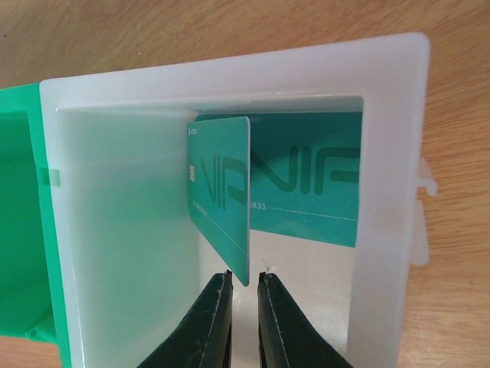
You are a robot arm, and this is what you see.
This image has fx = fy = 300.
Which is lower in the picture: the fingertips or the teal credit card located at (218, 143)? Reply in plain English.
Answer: In the picture, the fingertips appear lower than the teal credit card located at (218, 143).
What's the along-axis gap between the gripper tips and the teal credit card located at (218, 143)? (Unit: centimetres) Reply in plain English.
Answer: The remaining forward travel before the fingers are even with the teal credit card located at (218, 143) is 3.8cm.
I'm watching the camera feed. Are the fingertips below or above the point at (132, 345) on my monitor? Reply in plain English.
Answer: In the image, the fingertips are above the point at (132, 345).
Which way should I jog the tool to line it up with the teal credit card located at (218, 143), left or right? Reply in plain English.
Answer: In the photo, the teal credit card located at (218, 143) is found to the left of the gripper.
